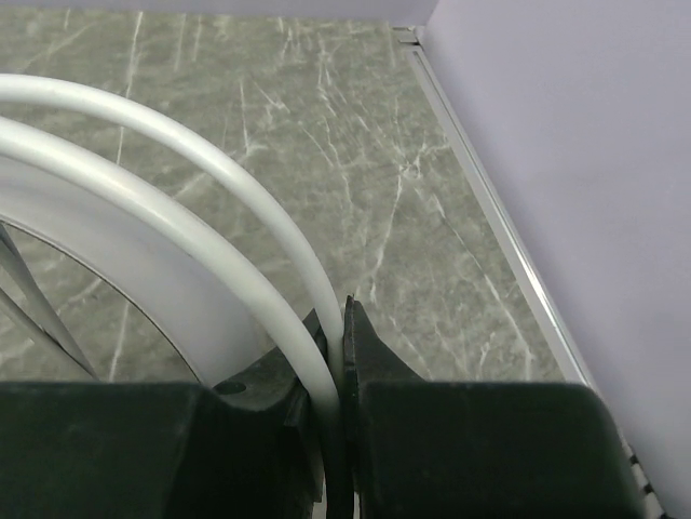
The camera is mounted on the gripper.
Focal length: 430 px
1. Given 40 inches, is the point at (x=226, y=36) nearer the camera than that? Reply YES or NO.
YES
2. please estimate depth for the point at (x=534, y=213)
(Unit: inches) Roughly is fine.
The depth is 21 inches.
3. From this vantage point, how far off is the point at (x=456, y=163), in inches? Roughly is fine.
It's 21 inches away.
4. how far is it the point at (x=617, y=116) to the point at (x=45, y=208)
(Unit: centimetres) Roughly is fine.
They're about 49 centimetres apart.
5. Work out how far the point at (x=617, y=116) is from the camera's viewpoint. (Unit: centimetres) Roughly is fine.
The depth is 43 centimetres.
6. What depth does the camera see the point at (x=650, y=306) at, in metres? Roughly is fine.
That's 0.44 metres.
